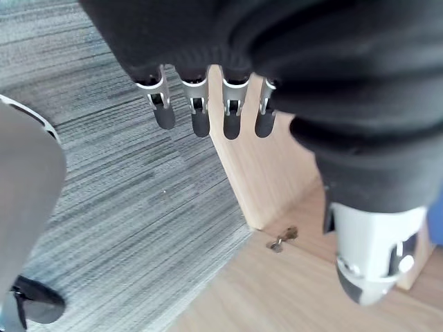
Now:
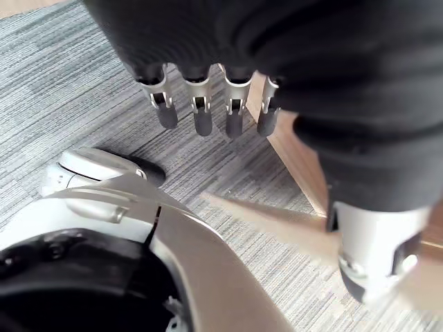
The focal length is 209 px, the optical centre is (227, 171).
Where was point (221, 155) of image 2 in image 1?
[163, 151]
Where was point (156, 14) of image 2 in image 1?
on the gripper
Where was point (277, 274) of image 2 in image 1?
[199, 284]
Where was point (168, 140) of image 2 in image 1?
[103, 122]
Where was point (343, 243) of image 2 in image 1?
on the gripper
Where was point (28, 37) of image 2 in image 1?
out of view
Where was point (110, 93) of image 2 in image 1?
[40, 52]
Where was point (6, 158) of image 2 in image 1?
out of view
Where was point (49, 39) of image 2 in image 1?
out of view
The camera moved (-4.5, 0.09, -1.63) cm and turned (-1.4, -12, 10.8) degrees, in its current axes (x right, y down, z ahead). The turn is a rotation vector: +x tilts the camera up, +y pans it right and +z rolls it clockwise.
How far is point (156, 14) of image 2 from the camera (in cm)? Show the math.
In image 1: it moves with the camera, so can't triangulate
Estimated depth ≈ 5.1 cm
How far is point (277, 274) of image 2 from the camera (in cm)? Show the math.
In image 1: (199, 284)
Lens distortion: small
Corrected for the turn = (199, 284) rotated by (1.4, 12, -10.8) degrees = (264, 277)
Parallax in x = 264 - 277 = -13 px
Pixels from centre = 264 - 227 = 37 px
Depth = (focal length · move right - pixels from centre · move ahead) / parallax = (209 · (-4.5) - 37 · (-1.63)) / (-13) = (-940.5 - (-60.31)) / (-13) = -880.19 / (-13) = 67.7 cm
